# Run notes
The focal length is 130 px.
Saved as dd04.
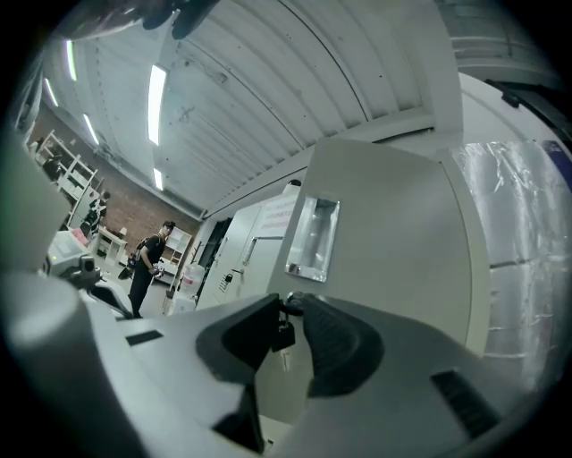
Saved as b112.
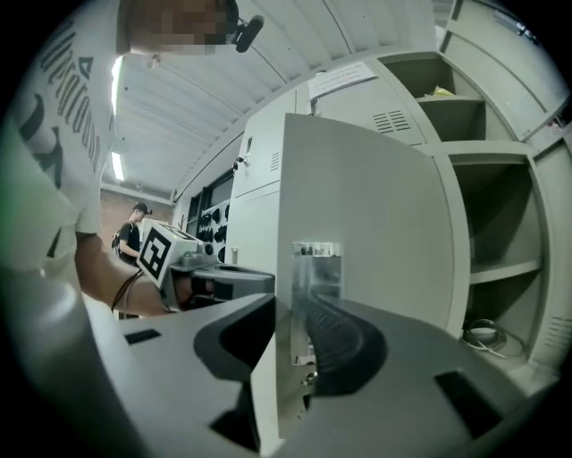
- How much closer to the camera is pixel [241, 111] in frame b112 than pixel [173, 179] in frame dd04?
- 142 cm
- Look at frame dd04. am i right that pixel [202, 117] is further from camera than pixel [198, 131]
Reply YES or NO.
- NO
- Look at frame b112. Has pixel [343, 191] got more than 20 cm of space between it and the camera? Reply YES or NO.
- NO
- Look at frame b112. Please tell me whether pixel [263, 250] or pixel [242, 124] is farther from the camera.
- pixel [242, 124]
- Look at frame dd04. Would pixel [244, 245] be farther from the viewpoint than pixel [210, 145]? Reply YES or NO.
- NO
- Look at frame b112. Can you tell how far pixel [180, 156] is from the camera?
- 202 cm
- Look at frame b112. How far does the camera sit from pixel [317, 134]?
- 13 cm
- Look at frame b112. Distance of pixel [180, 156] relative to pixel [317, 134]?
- 319 cm
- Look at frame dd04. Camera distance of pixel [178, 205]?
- 370 cm
